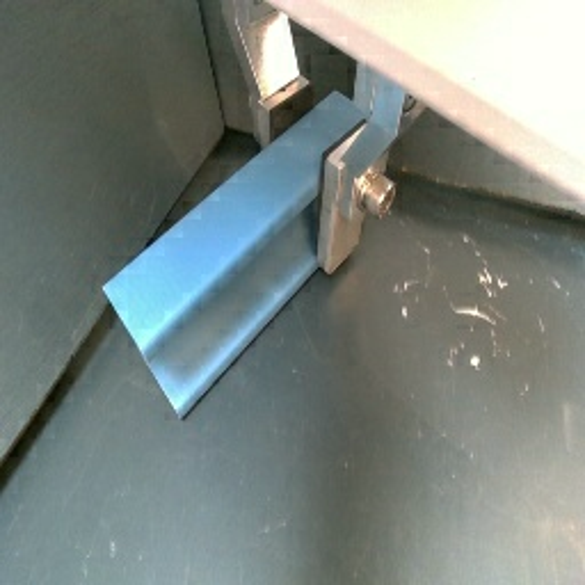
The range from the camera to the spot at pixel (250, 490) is 11 cm.
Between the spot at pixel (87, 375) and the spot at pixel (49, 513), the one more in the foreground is the spot at pixel (49, 513).
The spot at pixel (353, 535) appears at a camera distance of 10 cm.
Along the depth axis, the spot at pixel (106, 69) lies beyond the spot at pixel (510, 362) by 3 cm.
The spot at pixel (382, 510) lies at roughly 10 cm from the camera.
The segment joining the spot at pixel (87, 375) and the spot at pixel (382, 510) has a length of 11 cm.
